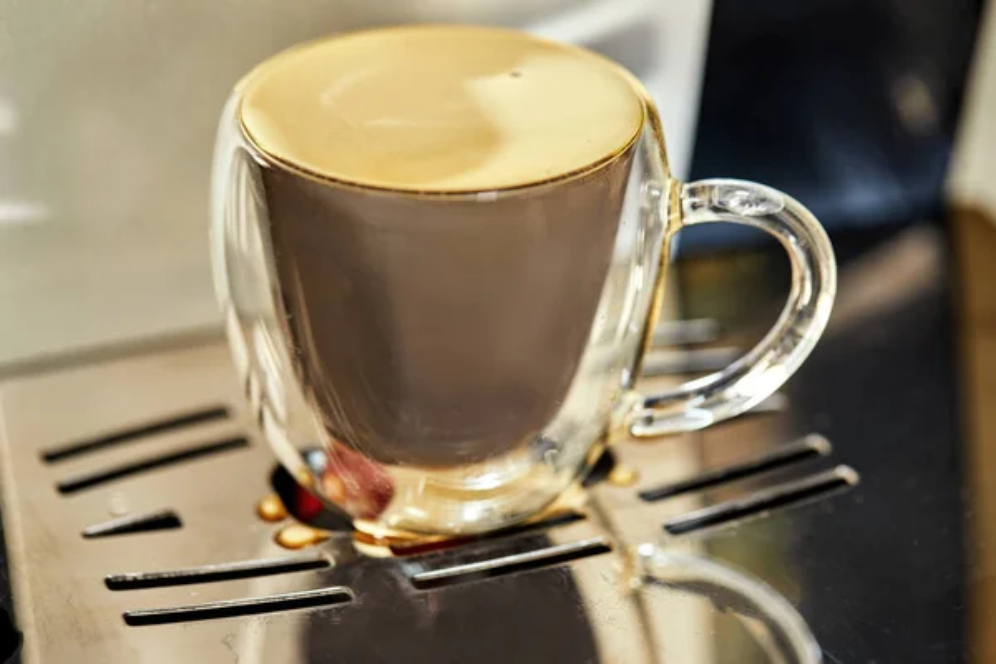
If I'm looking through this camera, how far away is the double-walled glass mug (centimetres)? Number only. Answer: 32
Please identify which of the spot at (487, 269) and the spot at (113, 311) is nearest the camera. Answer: spot at (487, 269)
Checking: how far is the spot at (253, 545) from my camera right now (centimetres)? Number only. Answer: 35
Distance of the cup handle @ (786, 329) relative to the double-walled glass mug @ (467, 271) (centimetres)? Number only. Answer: 7
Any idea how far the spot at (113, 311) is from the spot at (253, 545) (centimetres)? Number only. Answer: 7
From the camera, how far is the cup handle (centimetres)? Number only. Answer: 36
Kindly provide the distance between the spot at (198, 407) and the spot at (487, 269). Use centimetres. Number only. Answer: 9
